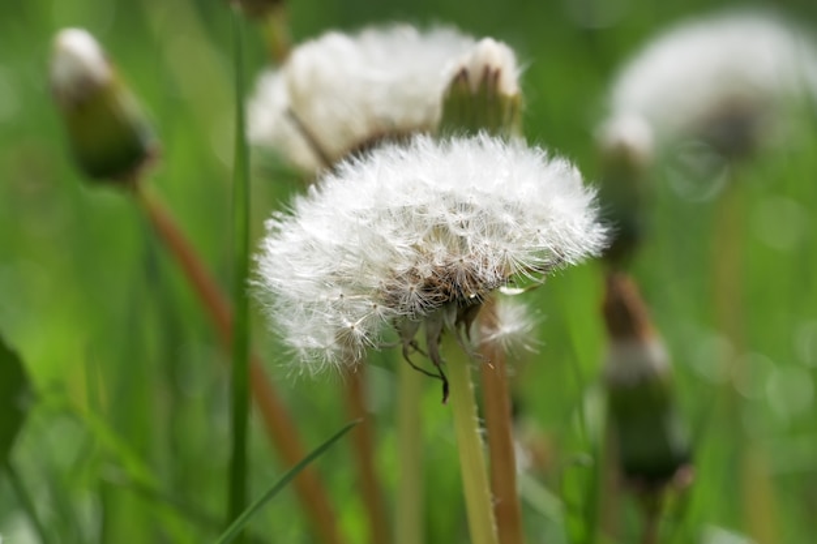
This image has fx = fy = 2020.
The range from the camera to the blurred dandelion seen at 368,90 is 31.4 centimeters.
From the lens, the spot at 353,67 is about 32.1 centimeters away.
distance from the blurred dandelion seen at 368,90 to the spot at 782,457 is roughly 14.5 centimeters
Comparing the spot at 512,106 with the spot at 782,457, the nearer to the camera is the spot at 512,106.
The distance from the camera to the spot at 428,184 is 25.0 centimeters.
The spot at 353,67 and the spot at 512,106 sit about 5.8 centimeters from each other.
